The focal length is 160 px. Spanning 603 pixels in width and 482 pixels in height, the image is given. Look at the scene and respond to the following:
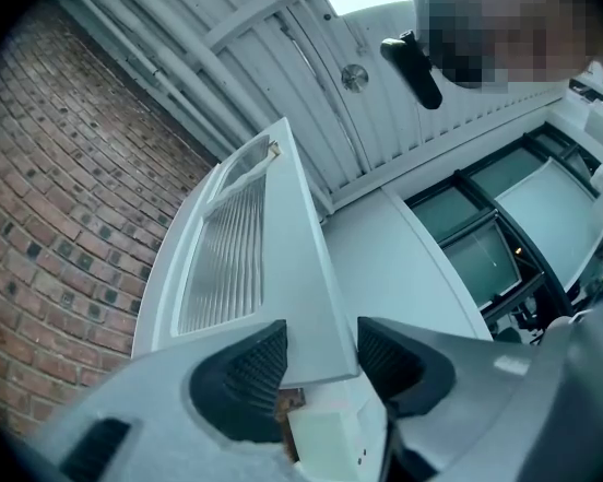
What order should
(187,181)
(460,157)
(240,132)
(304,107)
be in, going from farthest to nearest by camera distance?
(460,157) > (304,107) > (240,132) > (187,181)

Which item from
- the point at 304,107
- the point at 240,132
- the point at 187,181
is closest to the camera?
the point at 187,181

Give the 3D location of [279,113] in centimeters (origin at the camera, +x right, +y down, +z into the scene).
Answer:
(-21.2, -109.7, 121.3)

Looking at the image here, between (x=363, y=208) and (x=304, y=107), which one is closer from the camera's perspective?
(x=304, y=107)

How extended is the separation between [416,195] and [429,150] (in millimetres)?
576

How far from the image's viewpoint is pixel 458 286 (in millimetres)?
872

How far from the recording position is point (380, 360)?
6.3 centimetres

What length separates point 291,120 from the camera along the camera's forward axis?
1276 mm

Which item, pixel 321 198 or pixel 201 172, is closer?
pixel 201 172

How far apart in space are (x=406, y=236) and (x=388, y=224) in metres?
0.23

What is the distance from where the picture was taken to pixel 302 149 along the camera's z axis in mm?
1504

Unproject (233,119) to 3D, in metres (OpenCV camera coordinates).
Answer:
(-0.456, -0.782, 0.901)

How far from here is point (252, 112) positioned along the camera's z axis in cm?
87.9

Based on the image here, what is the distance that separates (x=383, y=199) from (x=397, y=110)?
94.3 cm

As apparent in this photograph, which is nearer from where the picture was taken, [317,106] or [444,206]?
[317,106]

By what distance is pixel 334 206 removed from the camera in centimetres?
183.3

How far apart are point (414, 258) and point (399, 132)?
1.35 m

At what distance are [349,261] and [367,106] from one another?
1.49m

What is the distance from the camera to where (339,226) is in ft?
5.89

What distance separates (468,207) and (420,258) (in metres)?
1.18

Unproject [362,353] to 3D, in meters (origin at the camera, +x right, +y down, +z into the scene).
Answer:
(0.034, 0.066, 0.081)

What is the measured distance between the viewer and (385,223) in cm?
149.3

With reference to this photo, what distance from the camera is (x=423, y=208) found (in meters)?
1.72
